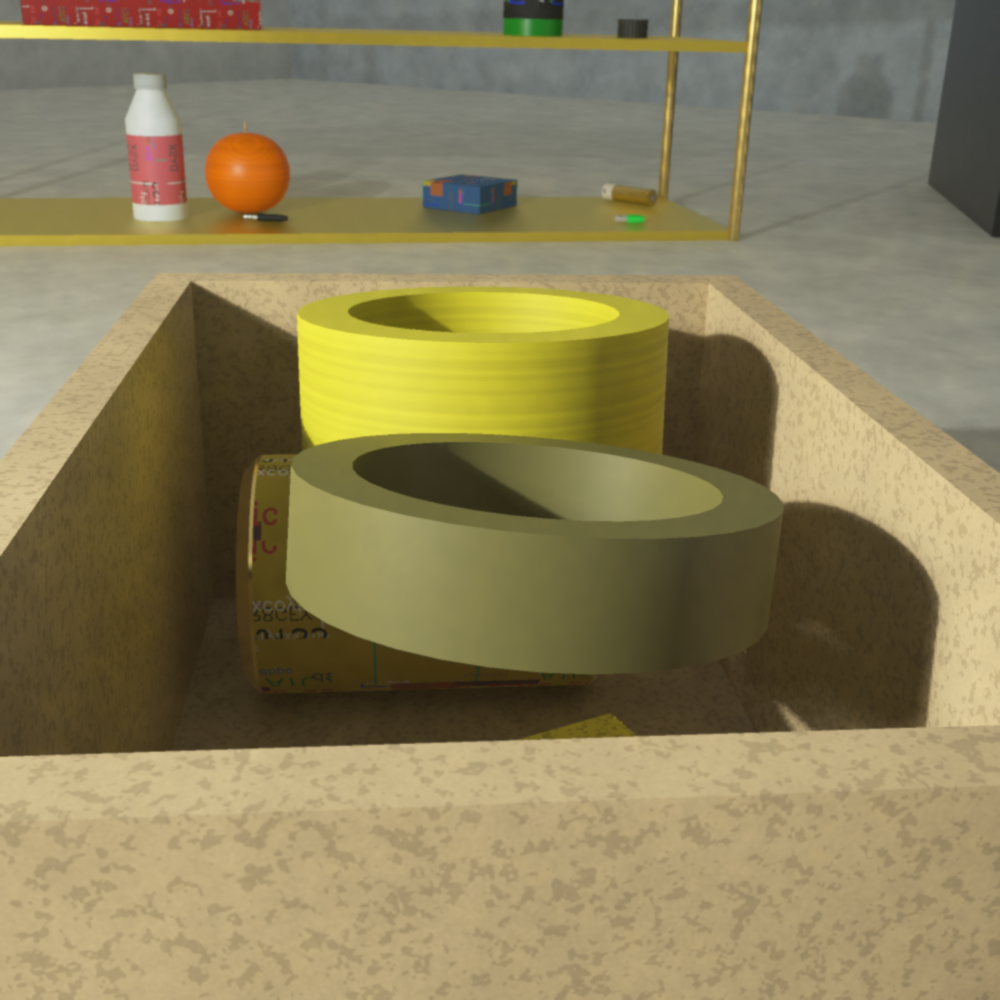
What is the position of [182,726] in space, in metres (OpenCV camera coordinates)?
(-0.096, 0.068, 0.362)

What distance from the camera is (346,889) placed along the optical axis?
0.462ft

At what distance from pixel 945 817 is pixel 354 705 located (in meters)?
0.252

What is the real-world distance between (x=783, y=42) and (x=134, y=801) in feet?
9.796

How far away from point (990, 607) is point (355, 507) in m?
0.119

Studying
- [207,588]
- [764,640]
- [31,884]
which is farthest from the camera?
[207,588]

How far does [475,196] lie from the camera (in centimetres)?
124.3

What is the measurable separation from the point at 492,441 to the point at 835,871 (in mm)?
156

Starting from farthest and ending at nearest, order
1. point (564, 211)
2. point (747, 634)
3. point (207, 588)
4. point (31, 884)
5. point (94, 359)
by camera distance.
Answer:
point (564, 211)
point (207, 588)
point (94, 359)
point (747, 634)
point (31, 884)

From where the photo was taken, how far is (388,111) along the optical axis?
2.600m

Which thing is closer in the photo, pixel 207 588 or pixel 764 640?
pixel 764 640

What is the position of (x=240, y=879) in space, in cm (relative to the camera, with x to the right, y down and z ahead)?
(-3.0, 4.4, 13.9)

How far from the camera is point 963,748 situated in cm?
15.1

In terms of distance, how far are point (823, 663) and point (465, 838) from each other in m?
0.190

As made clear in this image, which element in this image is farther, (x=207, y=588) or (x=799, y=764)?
(x=207, y=588)

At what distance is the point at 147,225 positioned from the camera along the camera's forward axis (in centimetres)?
113.8

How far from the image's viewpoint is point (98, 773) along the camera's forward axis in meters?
0.142

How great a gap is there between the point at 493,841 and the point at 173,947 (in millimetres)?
40

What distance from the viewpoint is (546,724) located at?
14.46 inches

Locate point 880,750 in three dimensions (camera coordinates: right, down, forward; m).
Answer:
(0.048, 0.031, 0.150)

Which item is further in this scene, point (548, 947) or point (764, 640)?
point (764, 640)

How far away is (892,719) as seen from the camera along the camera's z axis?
26.7 centimetres

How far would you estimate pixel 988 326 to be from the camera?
0.879 meters
